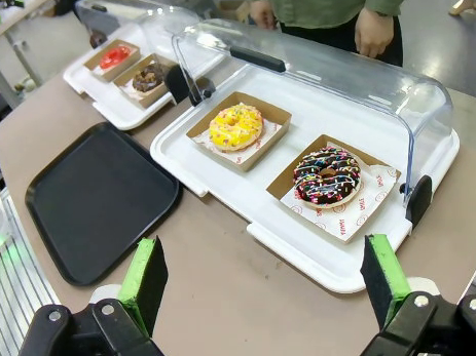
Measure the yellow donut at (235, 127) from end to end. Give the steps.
True size ≈ 9.6 cm
Endpoints: (211, 140), (262, 115)
Size in the image = √((262 − 211)² + (140 − 115)²) = 57 px
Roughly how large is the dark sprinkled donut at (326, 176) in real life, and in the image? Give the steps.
True size ≈ 9.3 cm
Endpoints: (295, 190), (358, 164)
Size in the image = √((358 − 295)² + (190 − 164)²) = 68 px
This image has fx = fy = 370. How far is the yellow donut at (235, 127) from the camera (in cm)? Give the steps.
Depth = focal length × true size / size in the image = 370 × 9.6 / 57 = 62.3 cm
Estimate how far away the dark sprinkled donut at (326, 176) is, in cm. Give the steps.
Depth = focal length × true size / size in the image = 370 × 9.3 / 68 = 50.6 cm
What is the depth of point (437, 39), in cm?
220.1
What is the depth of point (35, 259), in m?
0.675
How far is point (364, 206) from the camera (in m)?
0.482
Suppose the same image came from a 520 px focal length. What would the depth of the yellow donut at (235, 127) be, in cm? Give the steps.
Depth = focal length × true size / size in the image = 520 × 9.6 / 57 = 87.6 cm
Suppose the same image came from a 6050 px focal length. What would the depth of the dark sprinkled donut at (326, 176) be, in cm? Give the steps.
Depth = focal length × true size / size in the image = 6050 × 9.3 / 68 = 827.4 cm
